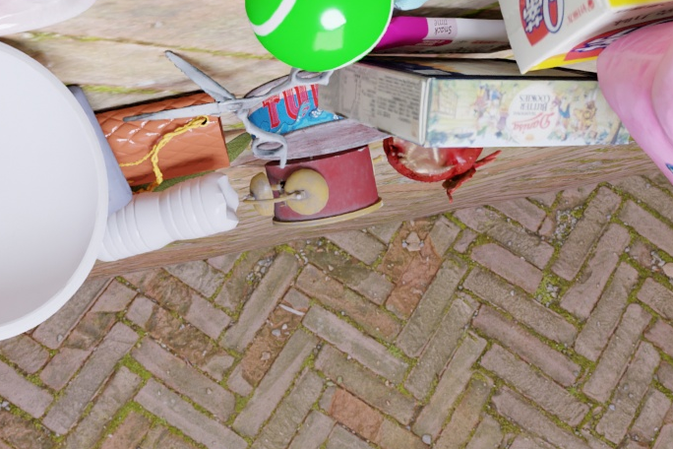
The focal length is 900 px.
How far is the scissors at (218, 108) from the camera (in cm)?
60.5
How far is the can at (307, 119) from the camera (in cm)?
70.8
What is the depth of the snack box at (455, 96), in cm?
57.3
